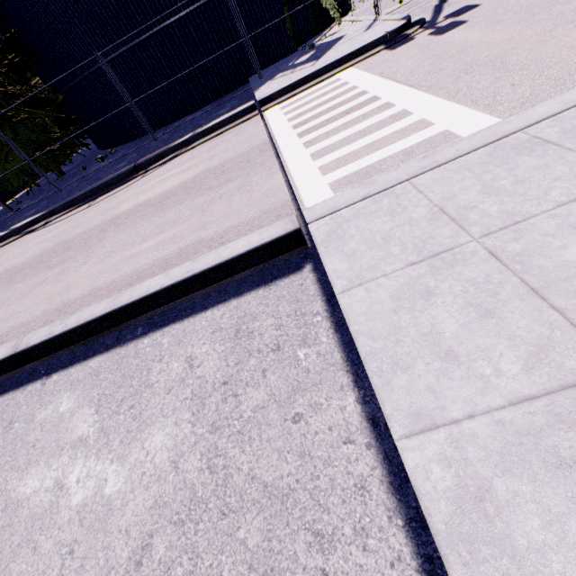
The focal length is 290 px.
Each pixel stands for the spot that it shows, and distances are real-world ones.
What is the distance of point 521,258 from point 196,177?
698 centimetres

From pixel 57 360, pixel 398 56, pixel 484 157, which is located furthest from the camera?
pixel 398 56

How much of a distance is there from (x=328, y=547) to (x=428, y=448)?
938 mm

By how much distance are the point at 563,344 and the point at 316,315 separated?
6.42 ft

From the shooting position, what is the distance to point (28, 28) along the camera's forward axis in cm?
1204

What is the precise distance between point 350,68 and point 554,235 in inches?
344

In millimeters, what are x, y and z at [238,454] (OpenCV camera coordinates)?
(-418, 1416, 2455)

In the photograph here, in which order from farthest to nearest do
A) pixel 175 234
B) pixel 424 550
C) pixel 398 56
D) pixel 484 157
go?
pixel 398 56 → pixel 175 234 → pixel 484 157 → pixel 424 550

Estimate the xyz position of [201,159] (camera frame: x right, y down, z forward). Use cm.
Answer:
(-246, -363, 816)

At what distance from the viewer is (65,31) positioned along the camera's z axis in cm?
1161

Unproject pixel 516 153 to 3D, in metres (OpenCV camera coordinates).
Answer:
(2.32, -1.37, 2.93)

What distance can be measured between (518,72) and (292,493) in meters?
6.57

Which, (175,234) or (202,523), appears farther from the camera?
(175,234)

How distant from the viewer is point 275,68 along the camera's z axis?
1181 cm

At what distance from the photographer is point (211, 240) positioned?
187 inches

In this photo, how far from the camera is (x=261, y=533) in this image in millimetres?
2004

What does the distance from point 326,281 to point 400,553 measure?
2395 millimetres

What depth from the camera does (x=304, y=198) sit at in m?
4.50

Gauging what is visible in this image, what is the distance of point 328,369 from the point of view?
8.76 ft

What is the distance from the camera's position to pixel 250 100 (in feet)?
34.7

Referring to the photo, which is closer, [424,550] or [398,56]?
[424,550]

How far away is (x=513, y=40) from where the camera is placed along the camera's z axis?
17.8 ft

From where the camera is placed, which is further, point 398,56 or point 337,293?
point 398,56
